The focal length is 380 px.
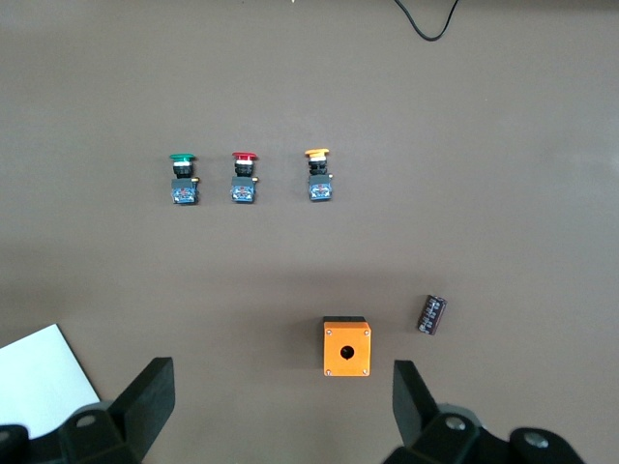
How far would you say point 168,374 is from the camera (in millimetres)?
144

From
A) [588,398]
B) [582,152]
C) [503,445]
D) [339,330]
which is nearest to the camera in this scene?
[503,445]

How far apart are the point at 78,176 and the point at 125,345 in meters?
0.298

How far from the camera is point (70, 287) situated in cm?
63.5

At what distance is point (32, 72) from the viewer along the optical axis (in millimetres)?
599

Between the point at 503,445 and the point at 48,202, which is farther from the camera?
the point at 48,202

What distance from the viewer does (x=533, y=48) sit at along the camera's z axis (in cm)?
60.5

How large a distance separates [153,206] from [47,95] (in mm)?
245

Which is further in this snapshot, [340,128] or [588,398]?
[588,398]

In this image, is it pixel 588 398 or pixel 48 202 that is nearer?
pixel 48 202

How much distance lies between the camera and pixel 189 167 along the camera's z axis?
0.594 metres

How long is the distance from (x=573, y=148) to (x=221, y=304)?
651 millimetres

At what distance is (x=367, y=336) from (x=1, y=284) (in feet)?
2.041

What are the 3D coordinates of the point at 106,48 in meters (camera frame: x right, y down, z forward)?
(-0.330, -0.298, 0.597)

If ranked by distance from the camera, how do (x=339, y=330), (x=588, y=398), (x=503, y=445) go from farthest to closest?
(x=588, y=398) > (x=339, y=330) > (x=503, y=445)

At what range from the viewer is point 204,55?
0.600m

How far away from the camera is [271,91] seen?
1.990 feet

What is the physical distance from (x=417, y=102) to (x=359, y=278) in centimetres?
30.7

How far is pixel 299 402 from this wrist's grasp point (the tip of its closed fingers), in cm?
55.1

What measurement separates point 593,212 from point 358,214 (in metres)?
0.403

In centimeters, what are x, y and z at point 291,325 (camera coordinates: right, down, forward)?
(-3.5, 15.8, 64.6)

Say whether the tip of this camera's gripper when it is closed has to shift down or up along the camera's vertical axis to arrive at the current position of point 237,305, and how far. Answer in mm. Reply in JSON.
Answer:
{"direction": "down", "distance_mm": 65}

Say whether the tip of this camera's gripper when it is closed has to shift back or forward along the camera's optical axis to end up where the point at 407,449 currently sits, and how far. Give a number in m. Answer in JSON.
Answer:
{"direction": "back", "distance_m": 0.076}

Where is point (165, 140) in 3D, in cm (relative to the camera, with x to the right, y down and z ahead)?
(-24.0, -15.3, 61.3)

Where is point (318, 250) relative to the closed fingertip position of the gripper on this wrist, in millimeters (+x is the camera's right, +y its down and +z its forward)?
(22, -30, 470)

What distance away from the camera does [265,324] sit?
0.645m

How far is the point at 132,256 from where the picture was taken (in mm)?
631
